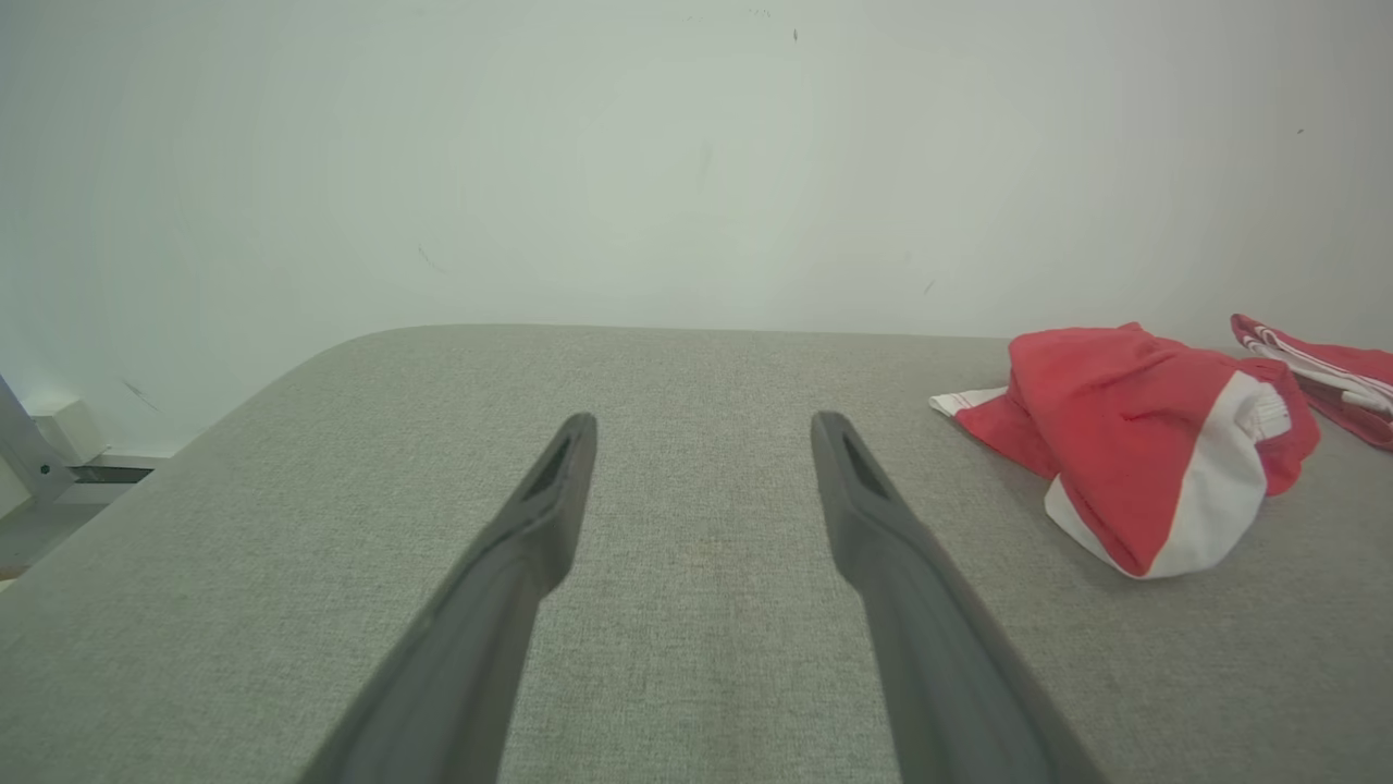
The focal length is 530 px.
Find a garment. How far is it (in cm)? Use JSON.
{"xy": [1132, 436], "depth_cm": 22.3}
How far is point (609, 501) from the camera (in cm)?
26.5
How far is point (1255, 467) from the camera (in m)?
0.201
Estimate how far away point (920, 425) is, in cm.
32.3
